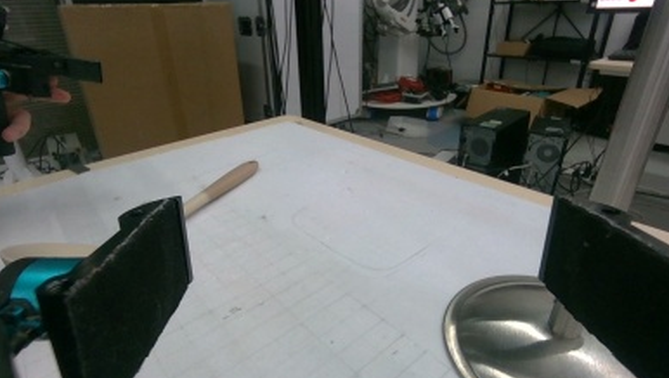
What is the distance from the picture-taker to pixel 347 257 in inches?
13.81

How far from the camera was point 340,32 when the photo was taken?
94.66 inches

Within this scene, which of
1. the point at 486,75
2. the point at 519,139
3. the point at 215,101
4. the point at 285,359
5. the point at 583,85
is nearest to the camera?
the point at 285,359

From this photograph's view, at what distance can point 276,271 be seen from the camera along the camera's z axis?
1.095 feet

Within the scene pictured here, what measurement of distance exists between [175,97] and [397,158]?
1587 millimetres

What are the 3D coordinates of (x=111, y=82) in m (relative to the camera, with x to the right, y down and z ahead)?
(-0.990, -0.474, 1.640)

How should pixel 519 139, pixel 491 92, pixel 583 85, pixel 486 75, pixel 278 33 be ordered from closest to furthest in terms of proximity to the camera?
pixel 278 33 < pixel 519 139 < pixel 491 92 < pixel 583 85 < pixel 486 75

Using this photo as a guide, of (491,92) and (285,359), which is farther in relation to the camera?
(491,92)

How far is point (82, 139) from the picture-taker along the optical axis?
2221 millimetres

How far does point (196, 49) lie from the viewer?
5.989ft

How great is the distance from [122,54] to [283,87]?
72.8 cm

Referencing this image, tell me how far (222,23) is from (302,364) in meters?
1.96

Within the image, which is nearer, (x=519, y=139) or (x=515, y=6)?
(x=519, y=139)

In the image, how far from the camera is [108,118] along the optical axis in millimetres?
1674

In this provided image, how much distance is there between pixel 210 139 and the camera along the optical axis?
67.8 cm

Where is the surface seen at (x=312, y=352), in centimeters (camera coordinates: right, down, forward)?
(-1.5, 11.2, 25.3)

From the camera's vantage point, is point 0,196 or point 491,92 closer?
point 0,196

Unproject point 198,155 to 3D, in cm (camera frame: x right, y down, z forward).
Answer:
(-22.2, -5.5, 60.7)

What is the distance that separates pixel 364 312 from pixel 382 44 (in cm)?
313.3

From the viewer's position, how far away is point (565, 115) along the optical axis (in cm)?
224.1

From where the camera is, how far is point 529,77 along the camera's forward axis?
3.00m

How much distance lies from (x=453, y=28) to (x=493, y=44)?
37.6 centimetres

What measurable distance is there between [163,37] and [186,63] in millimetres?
147
